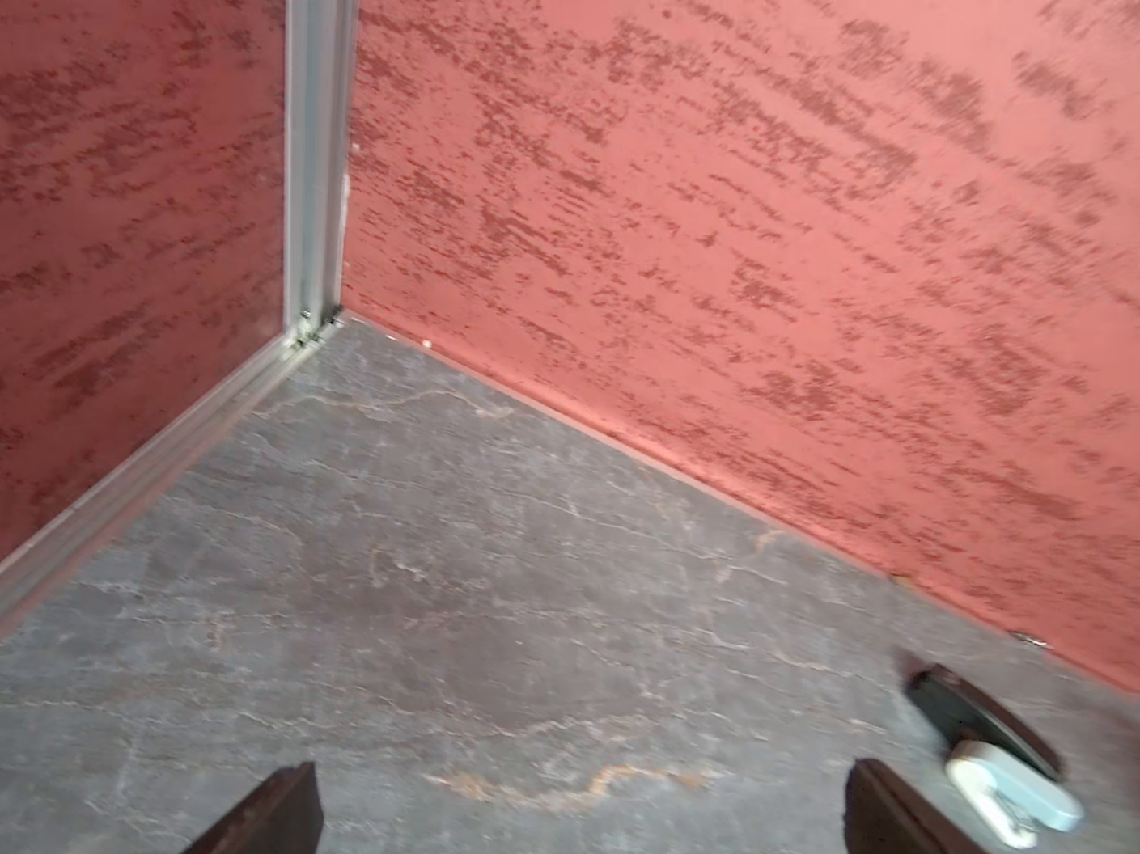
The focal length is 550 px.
the black-and-white stapler located at (x=999, y=773) physical width	6.8 cm.
true distance the black-and-white stapler located at (x=999, y=773) to the bare grey table located at (x=394, y=587)	44.3 cm.
